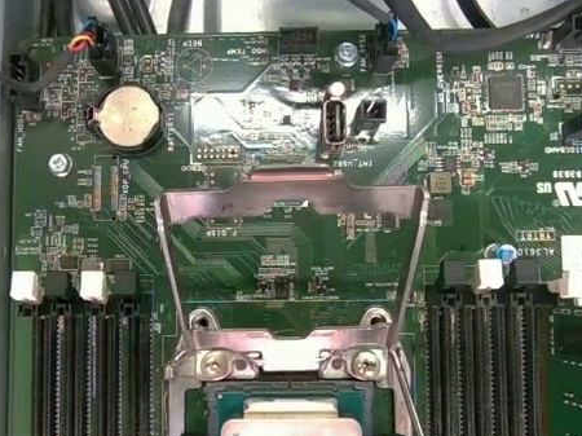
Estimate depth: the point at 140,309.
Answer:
15.9 centimeters
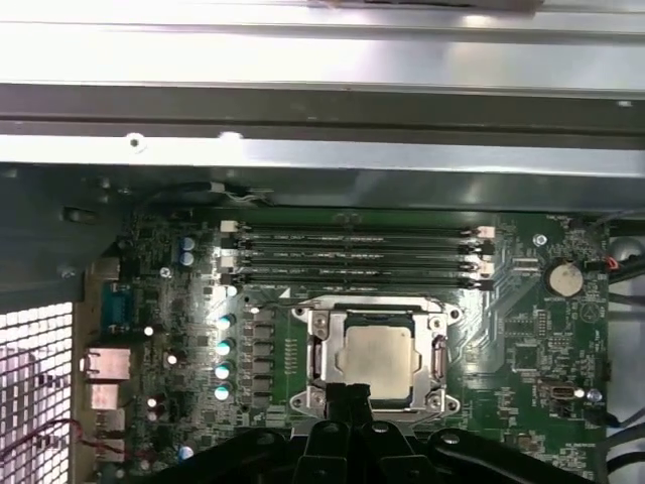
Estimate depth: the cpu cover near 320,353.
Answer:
23.7 centimeters
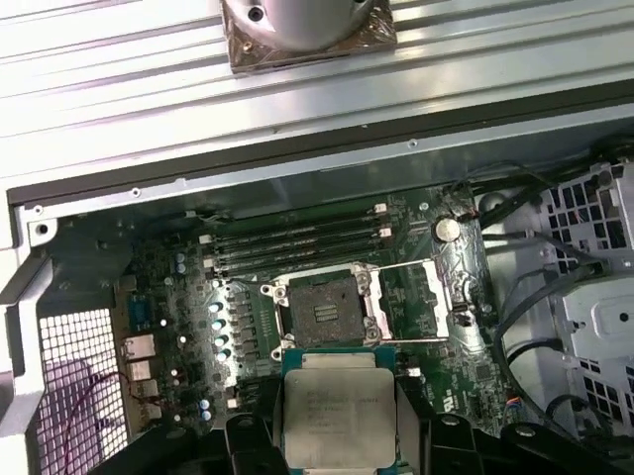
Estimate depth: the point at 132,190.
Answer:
19.3 centimeters
